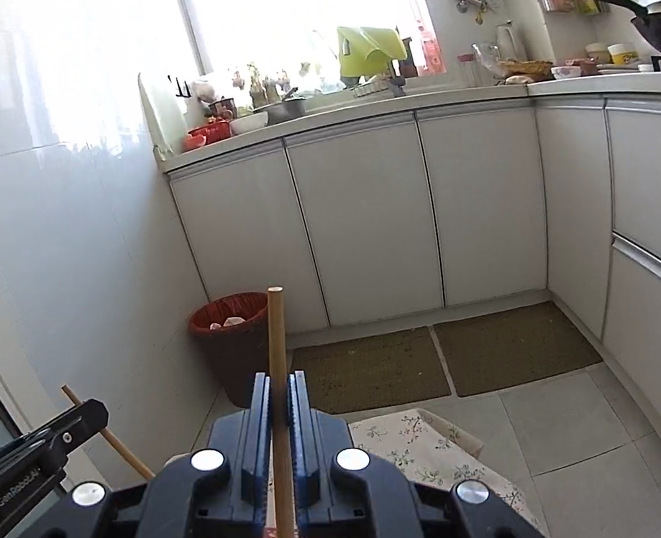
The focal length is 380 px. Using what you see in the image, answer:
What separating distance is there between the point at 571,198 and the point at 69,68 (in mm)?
1387

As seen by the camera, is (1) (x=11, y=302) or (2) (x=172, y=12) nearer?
(1) (x=11, y=302)

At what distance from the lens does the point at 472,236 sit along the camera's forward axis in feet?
3.859

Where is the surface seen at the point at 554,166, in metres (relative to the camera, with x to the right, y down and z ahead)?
(0.693, -0.317, 0.998)

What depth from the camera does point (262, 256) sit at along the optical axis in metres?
1.231

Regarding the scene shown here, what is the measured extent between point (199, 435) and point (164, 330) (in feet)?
1.140

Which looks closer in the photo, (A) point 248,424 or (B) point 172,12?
(A) point 248,424

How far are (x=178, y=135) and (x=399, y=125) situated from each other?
75.3 cm

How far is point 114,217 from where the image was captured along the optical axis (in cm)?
83.8

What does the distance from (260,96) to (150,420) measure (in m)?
1.384

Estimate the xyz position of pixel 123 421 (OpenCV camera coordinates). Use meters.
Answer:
(-0.458, 0.342, 0.719)

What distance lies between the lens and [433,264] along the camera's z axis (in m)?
1.219

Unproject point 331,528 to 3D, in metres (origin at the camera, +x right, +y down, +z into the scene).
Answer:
(0.002, 0.051, 0.063)

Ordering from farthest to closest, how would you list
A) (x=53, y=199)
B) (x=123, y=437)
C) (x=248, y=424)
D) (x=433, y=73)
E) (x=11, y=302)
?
(x=433, y=73)
(x=123, y=437)
(x=53, y=199)
(x=11, y=302)
(x=248, y=424)

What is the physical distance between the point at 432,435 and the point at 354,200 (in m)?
0.766

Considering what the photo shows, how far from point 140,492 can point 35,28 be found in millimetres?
999

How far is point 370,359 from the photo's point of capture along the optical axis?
4.047ft

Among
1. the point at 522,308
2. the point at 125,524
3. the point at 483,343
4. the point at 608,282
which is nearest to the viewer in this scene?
the point at 125,524

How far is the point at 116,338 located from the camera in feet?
2.521

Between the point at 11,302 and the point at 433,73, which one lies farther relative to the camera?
the point at 433,73

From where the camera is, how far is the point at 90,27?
2.515 feet

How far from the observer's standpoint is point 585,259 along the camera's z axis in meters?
0.921

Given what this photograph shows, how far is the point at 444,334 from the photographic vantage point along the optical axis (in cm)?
127.3
